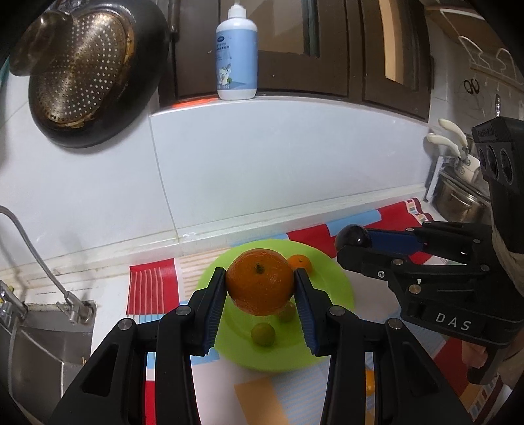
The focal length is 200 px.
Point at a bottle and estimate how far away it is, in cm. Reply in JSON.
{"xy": [244, 73], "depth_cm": 21.8}
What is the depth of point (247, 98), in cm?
24.9
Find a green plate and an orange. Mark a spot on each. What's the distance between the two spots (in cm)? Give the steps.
Green plate: pixel (290, 353), depth ≈ 19.3 cm
Orange: pixel (259, 278), depth ≈ 9.7 cm
Difference in the image plane ≈ 12.8 cm
Depth difference = 19.3 - 9.7 = 9.6 cm
Total distance = √(difference in the image plane² + depth difference²) = √(12.8² + 9.6²) = 16.0 cm
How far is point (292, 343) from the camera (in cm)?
20.8
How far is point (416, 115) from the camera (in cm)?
40.5
